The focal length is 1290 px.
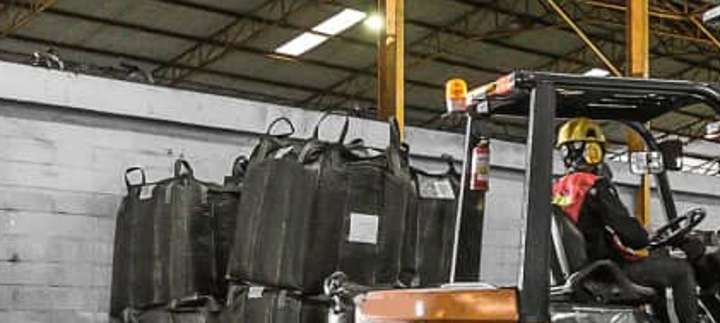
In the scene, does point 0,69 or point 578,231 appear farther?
point 0,69

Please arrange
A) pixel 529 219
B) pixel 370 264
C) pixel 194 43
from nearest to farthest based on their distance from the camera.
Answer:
pixel 529 219 → pixel 370 264 → pixel 194 43

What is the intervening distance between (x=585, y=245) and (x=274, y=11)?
19208mm

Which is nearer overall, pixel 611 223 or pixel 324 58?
pixel 611 223

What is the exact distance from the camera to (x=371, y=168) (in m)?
9.23

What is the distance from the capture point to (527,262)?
5355 mm

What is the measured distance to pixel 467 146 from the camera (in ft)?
20.0

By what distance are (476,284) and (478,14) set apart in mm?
20007

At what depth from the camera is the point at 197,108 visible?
10.8 m

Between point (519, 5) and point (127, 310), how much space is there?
53.5 feet

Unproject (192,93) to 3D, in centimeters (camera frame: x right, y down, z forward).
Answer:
(-140, -57, 1094)

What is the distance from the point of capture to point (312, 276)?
905 cm

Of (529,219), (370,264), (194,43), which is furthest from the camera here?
(194,43)

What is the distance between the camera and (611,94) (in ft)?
18.9

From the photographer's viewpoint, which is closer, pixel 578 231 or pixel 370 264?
pixel 578 231

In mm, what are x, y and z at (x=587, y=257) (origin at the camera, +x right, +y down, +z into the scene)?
(993, 417, 5577)

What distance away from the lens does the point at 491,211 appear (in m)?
12.2

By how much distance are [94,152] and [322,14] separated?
14532mm

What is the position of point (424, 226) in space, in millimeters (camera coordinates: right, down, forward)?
(478, 477, 9438)

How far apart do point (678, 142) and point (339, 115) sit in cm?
625

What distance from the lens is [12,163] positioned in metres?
9.75

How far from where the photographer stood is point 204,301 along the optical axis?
9.63 metres

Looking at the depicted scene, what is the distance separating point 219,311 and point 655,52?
64.8ft
